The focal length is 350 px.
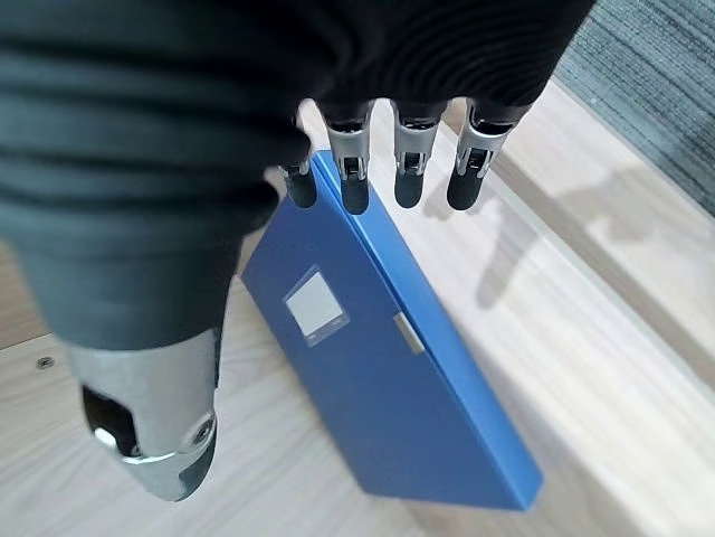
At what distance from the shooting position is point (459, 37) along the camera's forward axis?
68mm

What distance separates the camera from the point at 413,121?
0.13 m

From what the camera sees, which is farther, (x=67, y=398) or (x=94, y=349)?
(x=67, y=398)

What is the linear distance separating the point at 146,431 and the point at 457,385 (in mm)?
219

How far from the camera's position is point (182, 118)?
46mm

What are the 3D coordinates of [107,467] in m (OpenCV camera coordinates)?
(-0.216, 0.167, 0.325)

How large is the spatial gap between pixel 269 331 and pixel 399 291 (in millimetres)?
237

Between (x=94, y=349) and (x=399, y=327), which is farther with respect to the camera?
(x=399, y=327)

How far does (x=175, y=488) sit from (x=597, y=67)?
72.1 centimetres

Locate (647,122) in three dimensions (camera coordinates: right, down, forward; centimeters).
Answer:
(44.7, -23.8, 51.3)

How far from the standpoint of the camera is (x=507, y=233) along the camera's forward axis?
0.26 m

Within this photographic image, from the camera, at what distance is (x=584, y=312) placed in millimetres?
246

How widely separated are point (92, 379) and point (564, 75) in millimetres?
722

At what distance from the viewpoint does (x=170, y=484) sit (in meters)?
0.10

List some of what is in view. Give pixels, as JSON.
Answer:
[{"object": "blue folder", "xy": [380, 380]}]

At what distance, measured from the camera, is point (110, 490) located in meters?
0.32

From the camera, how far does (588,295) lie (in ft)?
0.80

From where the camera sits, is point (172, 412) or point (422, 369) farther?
point (422, 369)
